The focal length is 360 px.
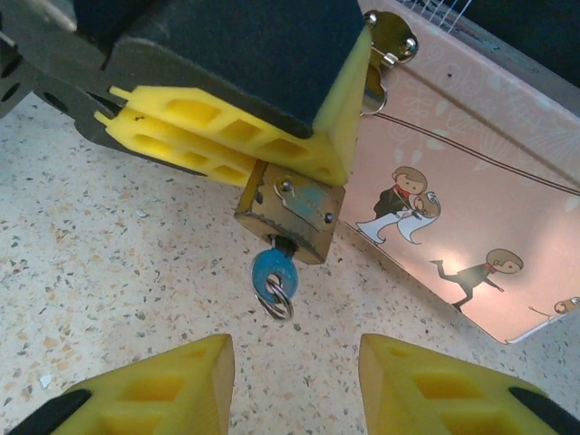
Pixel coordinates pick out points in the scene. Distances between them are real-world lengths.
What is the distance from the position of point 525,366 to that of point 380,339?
0.16 metres

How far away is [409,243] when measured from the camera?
15.8 cm

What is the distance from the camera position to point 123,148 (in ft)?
0.31

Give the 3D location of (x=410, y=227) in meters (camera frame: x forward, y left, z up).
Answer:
(0.154, -0.052, -0.003)

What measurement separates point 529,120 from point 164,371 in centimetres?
12.6

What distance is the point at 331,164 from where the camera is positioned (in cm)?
8.8

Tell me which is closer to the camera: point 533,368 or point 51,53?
point 51,53

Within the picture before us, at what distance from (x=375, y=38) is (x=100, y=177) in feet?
0.49

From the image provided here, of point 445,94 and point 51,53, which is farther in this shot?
point 445,94

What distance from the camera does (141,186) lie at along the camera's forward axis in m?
0.19

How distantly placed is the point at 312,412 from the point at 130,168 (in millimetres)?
153

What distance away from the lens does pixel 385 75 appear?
0.411 ft

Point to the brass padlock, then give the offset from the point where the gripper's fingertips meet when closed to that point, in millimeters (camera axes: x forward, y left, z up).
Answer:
(290, 210), offset (1, 2, 37)

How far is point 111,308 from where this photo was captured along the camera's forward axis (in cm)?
14.9

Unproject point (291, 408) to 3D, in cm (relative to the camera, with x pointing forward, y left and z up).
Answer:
(14.8, 0.0, -7.8)

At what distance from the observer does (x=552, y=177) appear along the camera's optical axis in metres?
0.12

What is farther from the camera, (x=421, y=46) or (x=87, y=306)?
(x=87, y=306)

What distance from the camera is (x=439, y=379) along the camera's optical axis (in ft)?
0.23

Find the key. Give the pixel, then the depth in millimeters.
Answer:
(273, 270), 93 millimeters
